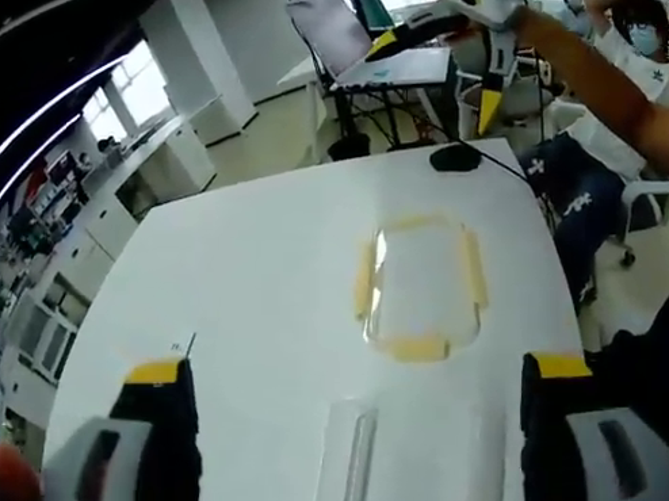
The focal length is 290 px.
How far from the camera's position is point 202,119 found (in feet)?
11.78

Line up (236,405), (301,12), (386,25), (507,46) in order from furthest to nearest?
(386,25) > (301,12) > (236,405) > (507,46)

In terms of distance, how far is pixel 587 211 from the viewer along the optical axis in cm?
54.7

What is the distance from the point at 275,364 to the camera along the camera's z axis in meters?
0.36

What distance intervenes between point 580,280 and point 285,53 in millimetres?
4773

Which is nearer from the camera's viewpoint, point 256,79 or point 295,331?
point 295,331

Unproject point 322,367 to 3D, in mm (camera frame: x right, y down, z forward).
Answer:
(-16, 146, 335)

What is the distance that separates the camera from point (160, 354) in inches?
17.41

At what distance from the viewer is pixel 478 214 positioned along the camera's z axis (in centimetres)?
39.9

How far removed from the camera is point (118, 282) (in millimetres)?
691

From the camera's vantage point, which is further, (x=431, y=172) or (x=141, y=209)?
(x=141, y=209)

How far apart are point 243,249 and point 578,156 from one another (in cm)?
99.1

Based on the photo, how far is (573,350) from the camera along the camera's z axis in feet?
0.72

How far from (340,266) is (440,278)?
0.15m

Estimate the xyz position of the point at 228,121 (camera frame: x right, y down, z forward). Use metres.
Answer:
(-1.559, -1.815, 3.596)

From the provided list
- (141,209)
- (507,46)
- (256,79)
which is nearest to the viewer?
(507,46)

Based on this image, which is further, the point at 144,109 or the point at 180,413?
the point at 144,109

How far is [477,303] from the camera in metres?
0.31

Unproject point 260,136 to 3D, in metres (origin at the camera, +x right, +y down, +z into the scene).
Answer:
(-0.949, -1.419, 3.307)

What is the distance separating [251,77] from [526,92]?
4.38 m

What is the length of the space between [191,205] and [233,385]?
639mm

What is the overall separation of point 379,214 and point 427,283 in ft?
0.54

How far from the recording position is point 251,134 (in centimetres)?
351.6
